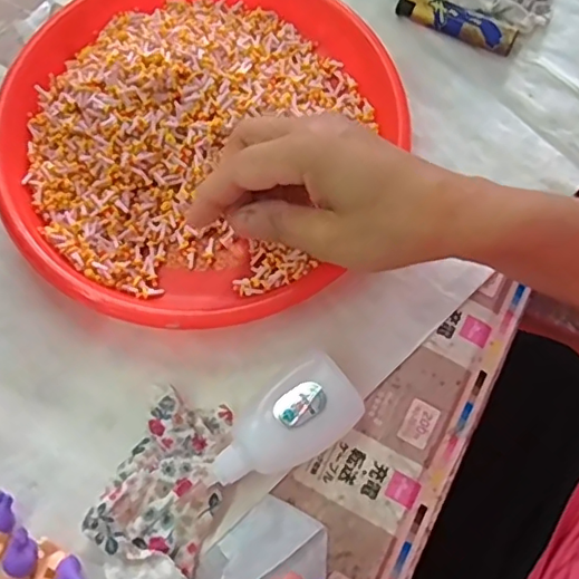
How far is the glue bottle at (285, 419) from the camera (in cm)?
32.5
